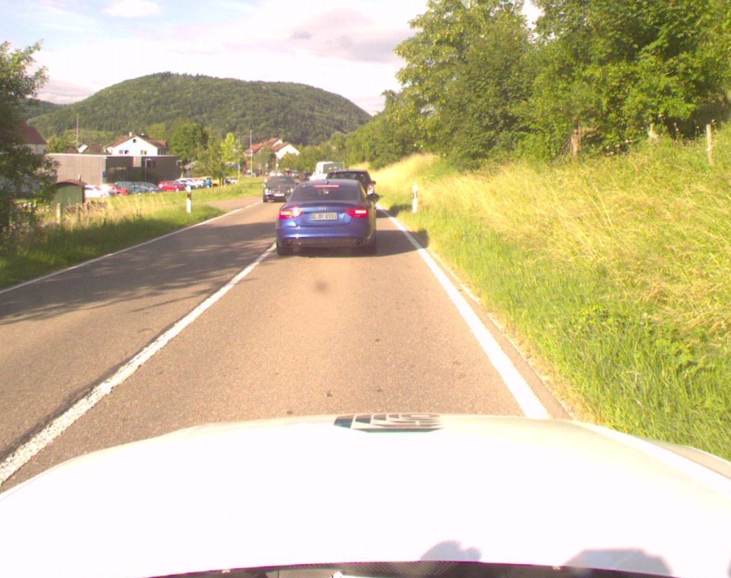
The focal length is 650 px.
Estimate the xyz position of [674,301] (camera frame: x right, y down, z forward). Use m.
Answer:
(2.94, 0.11, 6.20)

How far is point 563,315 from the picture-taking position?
19.7 feet

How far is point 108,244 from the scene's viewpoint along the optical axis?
44.3ft

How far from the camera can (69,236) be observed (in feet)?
44.5

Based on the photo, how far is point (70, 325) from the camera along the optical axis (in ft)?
22.2

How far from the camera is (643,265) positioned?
688 centimetres

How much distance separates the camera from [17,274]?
9.84 meters

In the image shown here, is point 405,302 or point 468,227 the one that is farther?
point 468,227

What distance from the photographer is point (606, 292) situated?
6.77 metres

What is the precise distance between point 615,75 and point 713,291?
1094 centimetres

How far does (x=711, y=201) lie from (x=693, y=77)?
7.63 meters

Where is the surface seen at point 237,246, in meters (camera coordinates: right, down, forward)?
(-2.64, -0.92, 13.53)

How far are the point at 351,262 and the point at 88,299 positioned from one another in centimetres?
420

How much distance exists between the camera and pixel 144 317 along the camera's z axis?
7.07 meters

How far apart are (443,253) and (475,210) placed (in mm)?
6597

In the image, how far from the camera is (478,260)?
9.67 metres

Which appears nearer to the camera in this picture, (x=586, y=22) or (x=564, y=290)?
(x=564, y=290)

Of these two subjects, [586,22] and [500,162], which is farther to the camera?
[500,162]

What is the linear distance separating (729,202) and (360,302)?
4742 mm

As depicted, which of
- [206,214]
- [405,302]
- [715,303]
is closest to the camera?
[715,303]

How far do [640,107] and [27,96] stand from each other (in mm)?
14563

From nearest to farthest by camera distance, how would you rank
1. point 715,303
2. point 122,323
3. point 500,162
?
point 715,303 → point 122,323 → point 500,162

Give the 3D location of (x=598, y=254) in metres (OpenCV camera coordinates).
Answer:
(3.02, -0.46, 8.32)
